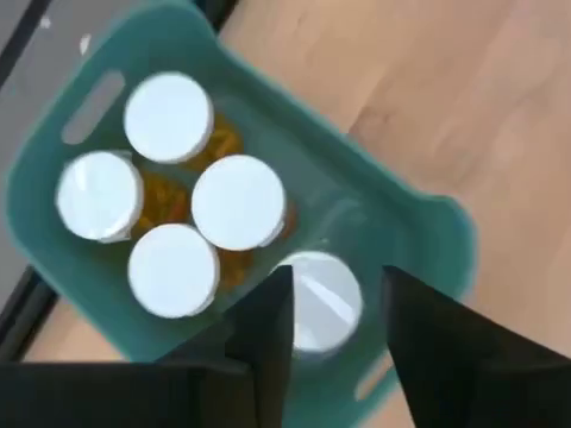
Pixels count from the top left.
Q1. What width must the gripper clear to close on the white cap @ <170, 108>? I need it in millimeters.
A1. Approximately 46 mm.

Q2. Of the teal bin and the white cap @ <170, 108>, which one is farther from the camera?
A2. The teal bin sits farther back.

